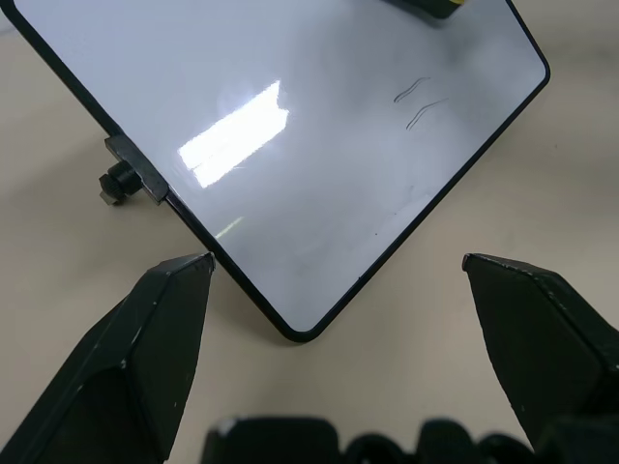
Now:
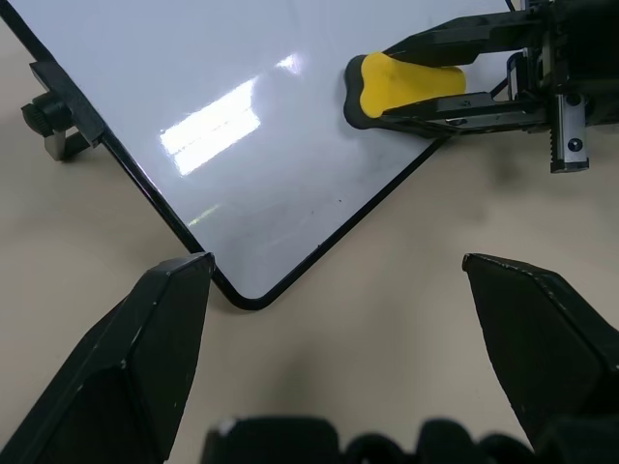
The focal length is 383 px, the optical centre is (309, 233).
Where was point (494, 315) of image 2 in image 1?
on the gripper
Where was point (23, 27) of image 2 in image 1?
[97, 107]
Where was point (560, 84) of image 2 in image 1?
moved
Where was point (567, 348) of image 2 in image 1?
on the gripper
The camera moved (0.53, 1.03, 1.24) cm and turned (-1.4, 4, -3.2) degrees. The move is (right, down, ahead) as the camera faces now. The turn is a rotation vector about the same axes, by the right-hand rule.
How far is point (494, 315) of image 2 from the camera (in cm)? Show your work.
Same point in image 1: it moves with the camera, so can't triangulate
Depth ≈ 8.9 cm
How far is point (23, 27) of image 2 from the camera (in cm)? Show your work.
Same point in image 1: (97, 107)
Lens distortion: small
Without the rotation = (97, 107) rotated by (1.4, -4, 3.2) degrees = (67, 78)
Disparity in y = 78 - 27 = 51 px
Pixels from centre = 78 - 233 = -155 px
Depth = (focal length · move down - pixels from centre · move ahead) / disparity = (383 · 1.03 - (-155) · 1.24) / 51 = (394.49 - (-192.2)) / 51 = 586.69 / 51 = 11.5 cm
